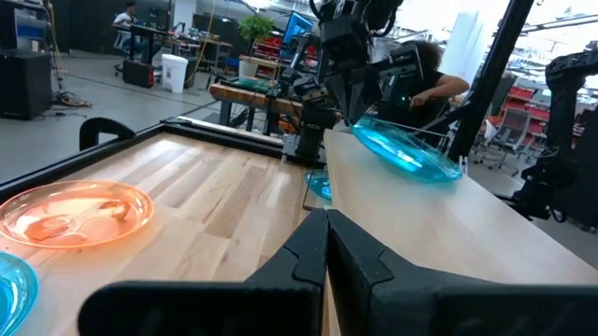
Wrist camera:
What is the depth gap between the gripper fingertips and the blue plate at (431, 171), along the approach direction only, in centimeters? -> 24.2 cm
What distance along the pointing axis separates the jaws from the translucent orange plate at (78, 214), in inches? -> 9.8 in
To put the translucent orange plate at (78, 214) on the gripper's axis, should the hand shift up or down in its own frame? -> down
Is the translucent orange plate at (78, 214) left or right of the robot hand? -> left
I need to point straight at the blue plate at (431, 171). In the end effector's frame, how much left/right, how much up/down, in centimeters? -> right 14.4 cm; down 6.8 cm
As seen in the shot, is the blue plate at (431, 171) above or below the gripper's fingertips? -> above
